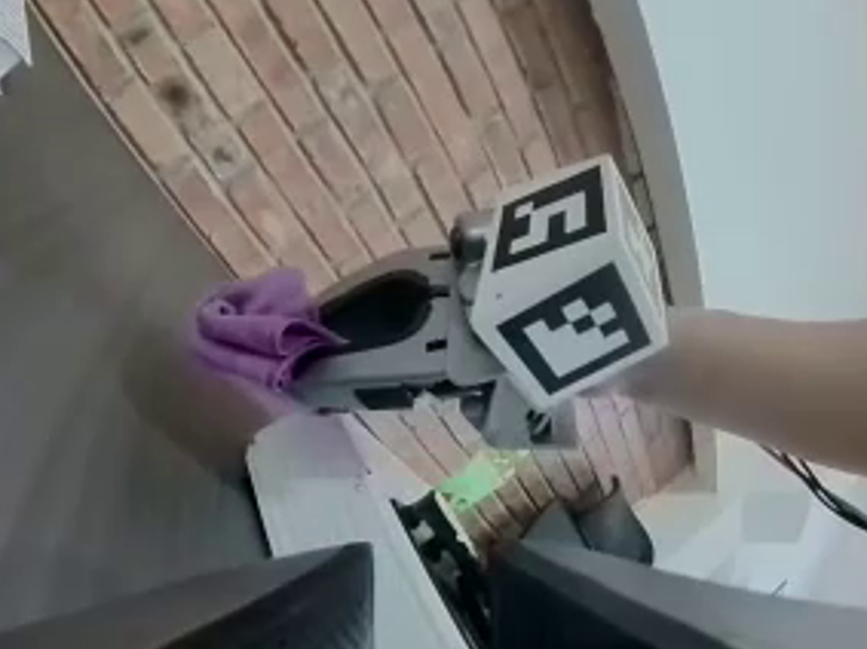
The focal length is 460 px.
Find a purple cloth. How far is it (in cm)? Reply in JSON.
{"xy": [255, 329], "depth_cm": 21.3}
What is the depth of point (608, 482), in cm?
121.1
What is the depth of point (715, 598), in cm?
5.9
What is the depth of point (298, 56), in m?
0.547
